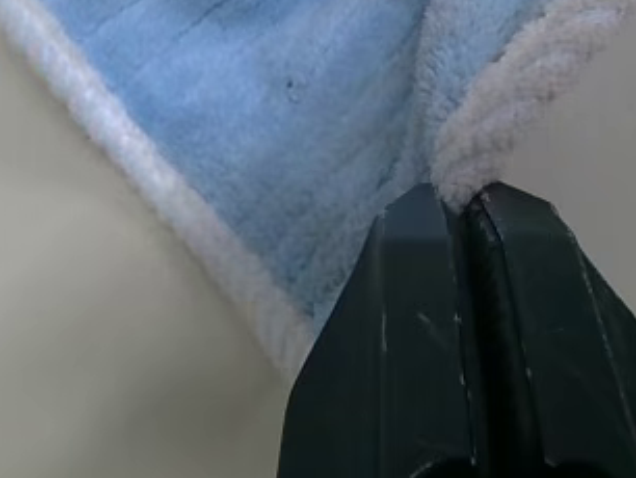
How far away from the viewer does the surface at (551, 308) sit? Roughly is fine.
7 centimeters
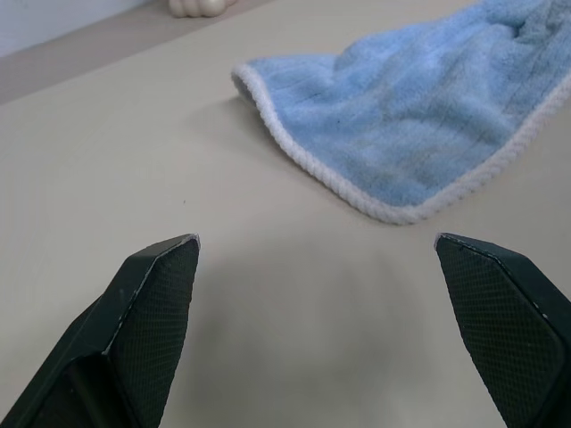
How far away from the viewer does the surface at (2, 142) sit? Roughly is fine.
33 centimeters
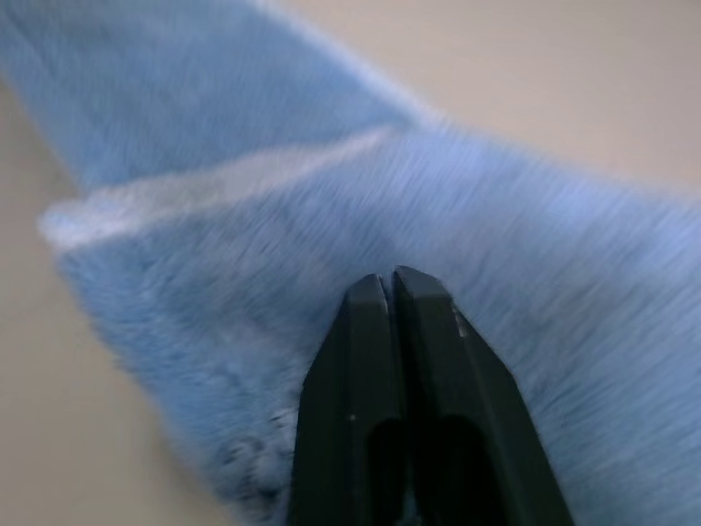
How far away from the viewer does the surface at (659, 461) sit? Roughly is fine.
8 centimeters
